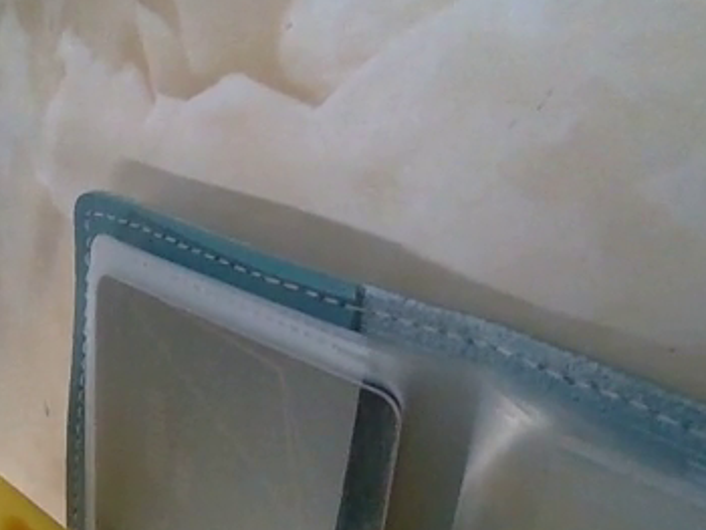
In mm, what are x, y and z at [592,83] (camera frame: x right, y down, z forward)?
(23, -17, 79)

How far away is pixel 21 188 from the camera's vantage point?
0.152m

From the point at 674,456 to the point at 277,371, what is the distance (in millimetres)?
50

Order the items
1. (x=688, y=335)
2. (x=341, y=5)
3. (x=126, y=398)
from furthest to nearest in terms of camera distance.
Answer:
(x=126, y=398), (x=341, y=5), (x=688, y=335)

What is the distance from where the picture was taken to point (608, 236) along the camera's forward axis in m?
0.078

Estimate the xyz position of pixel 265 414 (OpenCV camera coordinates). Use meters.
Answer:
(-0.012, 0.020, 0.104)

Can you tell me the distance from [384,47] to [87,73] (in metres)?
0.063

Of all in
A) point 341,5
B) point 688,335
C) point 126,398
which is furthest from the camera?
point 126,398

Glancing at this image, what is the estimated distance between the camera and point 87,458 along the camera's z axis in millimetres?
137

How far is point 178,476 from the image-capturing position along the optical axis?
4.64 inches

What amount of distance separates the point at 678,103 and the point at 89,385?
103 mm

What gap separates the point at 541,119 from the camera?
8.3cm

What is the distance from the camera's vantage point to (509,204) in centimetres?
8.5

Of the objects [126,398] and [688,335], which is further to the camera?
[126,398]

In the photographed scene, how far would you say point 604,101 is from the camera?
7.8 centimetres

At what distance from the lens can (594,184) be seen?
3.11 inches

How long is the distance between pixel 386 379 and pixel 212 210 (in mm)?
40

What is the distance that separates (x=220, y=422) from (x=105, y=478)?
0.035 m

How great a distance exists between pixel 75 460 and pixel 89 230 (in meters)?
0.042

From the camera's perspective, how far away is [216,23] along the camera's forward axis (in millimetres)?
114

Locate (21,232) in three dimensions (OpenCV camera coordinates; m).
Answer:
(-0.064, -0.006, 0.153)

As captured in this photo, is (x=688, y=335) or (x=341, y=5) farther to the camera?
(x=341, y=5)

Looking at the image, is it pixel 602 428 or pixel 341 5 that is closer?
pixel 602 428
